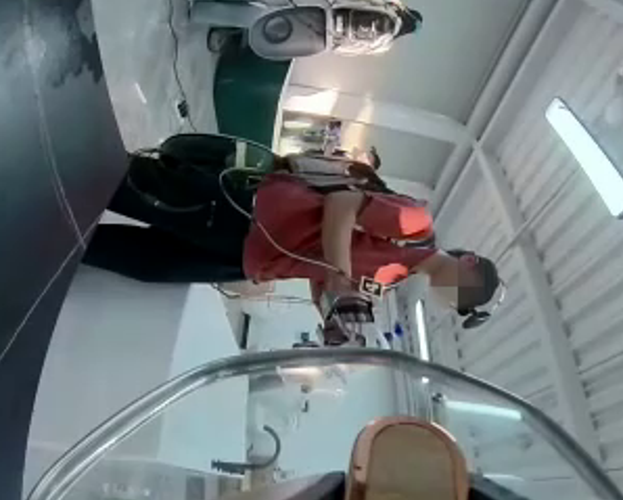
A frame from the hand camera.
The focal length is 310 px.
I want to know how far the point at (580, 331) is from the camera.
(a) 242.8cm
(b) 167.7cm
b
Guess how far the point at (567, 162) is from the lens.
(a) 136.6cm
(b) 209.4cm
b
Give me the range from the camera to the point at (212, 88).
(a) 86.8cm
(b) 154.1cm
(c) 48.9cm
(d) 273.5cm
d
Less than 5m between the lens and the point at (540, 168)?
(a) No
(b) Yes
b
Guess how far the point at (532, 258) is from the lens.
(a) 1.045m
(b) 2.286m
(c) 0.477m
b
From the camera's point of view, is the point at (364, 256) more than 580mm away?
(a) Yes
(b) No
a
